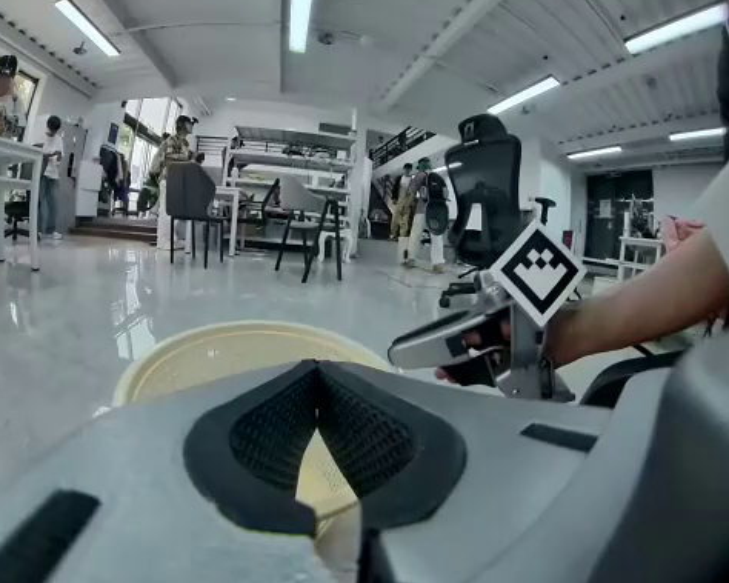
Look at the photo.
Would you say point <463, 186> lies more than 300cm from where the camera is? Nope.
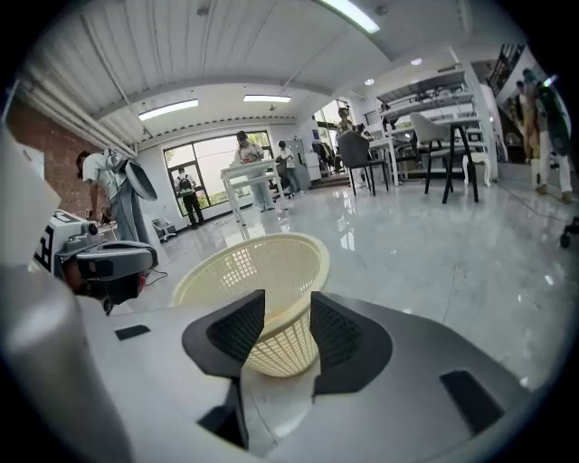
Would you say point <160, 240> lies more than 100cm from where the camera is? Yep.
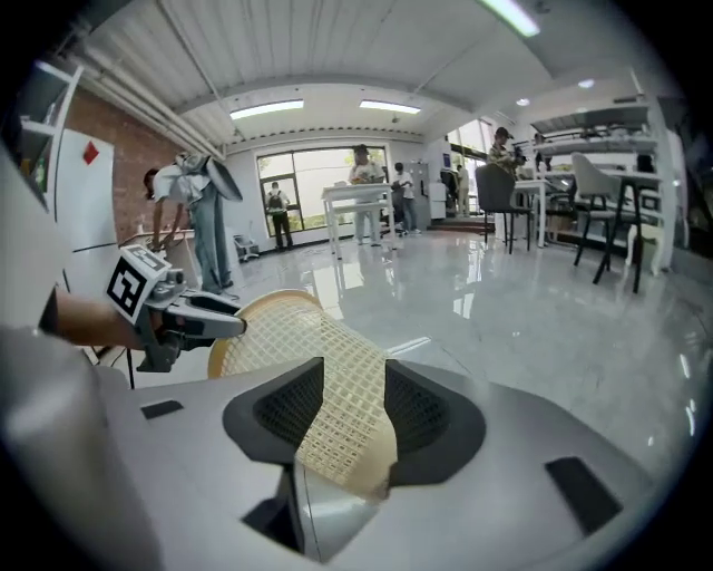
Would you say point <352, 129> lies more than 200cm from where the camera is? Yep.
